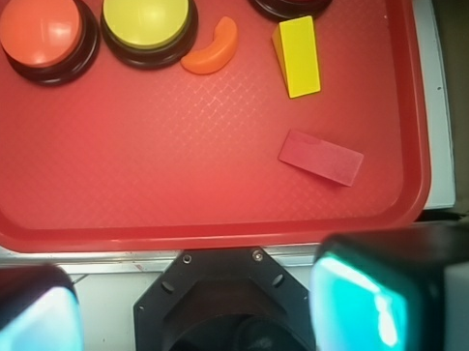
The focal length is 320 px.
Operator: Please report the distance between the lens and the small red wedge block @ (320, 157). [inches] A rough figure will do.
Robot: 12 in
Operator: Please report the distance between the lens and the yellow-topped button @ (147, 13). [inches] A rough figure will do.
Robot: 11 in
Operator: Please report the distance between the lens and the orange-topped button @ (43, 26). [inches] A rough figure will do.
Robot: 11 in
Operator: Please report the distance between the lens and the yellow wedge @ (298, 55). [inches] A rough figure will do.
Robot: 12 in
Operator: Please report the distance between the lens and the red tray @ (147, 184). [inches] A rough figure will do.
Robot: 12 in
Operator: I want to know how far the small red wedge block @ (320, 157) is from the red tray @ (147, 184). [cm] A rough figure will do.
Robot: 16 cm
